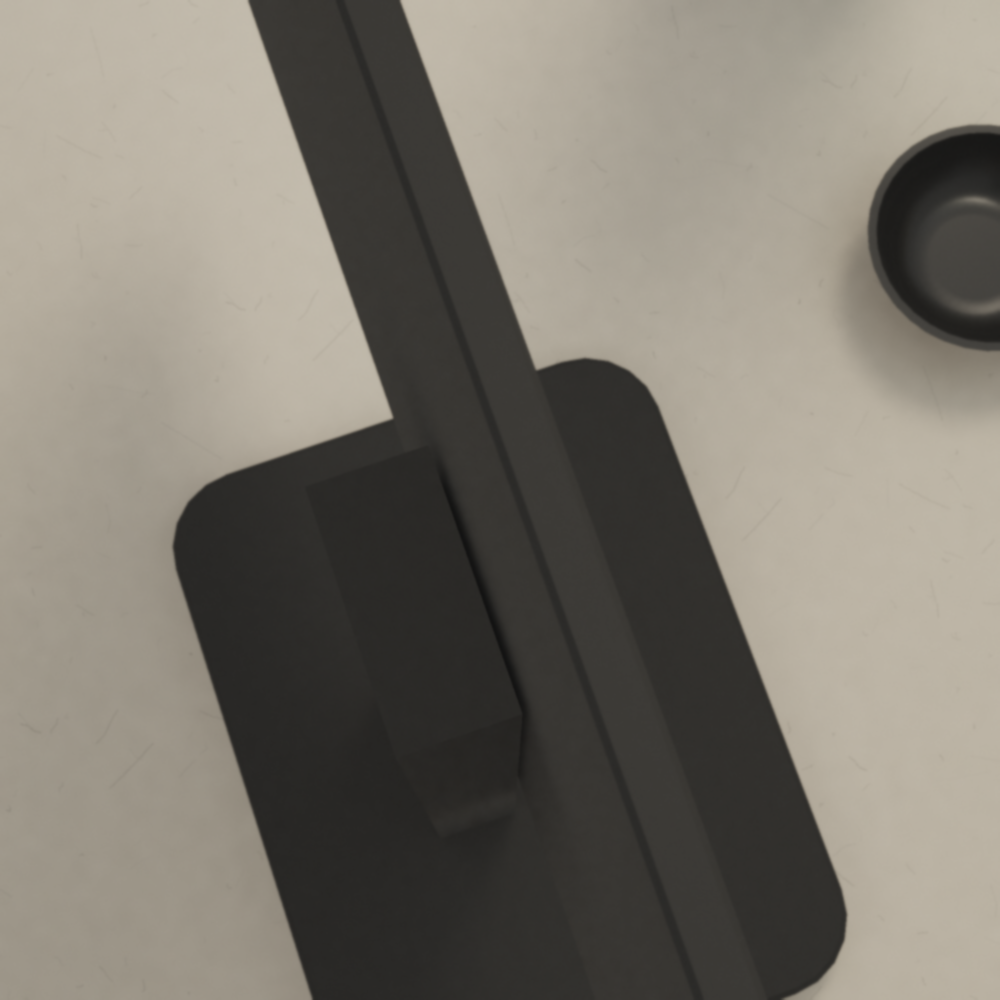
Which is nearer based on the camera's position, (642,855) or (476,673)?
(642,855)

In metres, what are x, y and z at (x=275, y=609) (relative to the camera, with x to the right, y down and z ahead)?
(-0.074, 0.036, 0.647)

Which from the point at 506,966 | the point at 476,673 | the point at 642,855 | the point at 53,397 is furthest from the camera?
the point at 53,397

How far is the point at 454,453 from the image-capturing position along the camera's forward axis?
332 millimetres

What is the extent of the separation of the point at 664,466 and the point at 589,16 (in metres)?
0.170

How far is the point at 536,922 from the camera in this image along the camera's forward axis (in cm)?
62.5

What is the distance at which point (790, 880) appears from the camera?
628mm

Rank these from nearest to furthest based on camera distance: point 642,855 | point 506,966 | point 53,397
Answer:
point 642,855 < point 506,966 < point 53,397

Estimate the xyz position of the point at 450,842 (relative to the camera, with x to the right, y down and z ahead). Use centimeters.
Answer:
(-1.6, 10.9, 63.1)

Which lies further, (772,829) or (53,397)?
(53,397)

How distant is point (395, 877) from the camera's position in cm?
62.8

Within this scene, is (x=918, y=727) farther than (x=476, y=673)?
Yes

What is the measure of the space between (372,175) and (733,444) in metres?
0.384

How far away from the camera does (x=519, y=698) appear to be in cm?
39.2

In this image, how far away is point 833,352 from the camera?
2.221 ft

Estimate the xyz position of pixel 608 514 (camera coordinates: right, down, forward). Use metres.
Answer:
(0.036, 0.005, 0.654)

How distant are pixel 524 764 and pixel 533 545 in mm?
240

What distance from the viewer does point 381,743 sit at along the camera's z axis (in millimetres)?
638

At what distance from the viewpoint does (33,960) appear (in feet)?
2.075

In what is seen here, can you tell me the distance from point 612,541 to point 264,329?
0.463 feet

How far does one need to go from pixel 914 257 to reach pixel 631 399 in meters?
0.112

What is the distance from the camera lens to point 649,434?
26.00 inches

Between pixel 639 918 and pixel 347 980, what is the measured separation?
1.210ft
